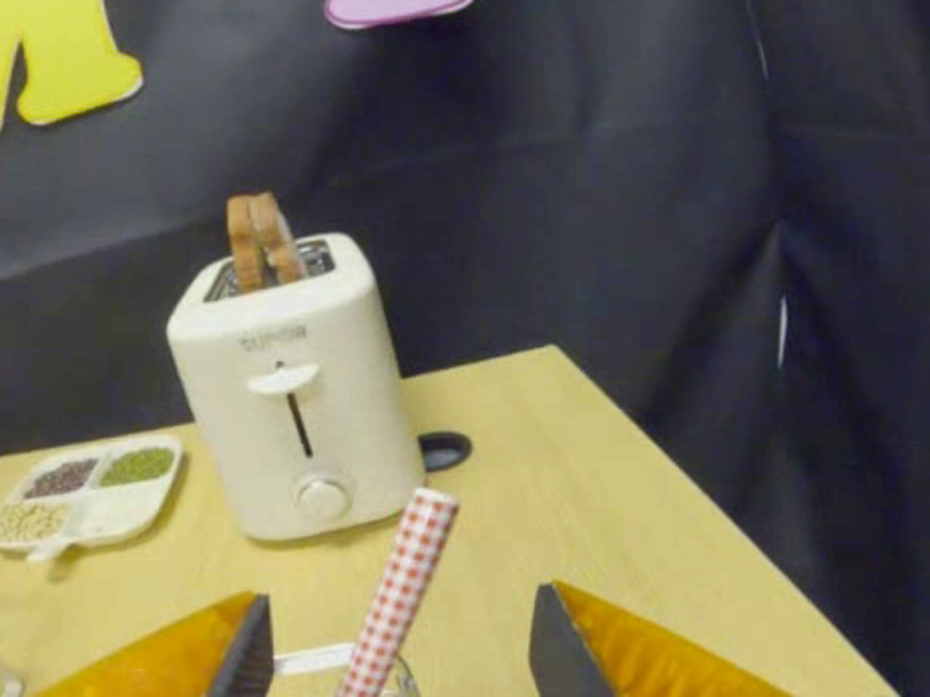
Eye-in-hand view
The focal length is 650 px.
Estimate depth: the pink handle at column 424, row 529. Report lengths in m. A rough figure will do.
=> 0.15 meters
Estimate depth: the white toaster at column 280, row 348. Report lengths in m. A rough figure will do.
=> 0.35 meters
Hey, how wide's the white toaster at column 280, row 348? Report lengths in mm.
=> 123 millimeters
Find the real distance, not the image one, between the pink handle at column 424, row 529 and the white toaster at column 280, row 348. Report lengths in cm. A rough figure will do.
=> 21 centimeters
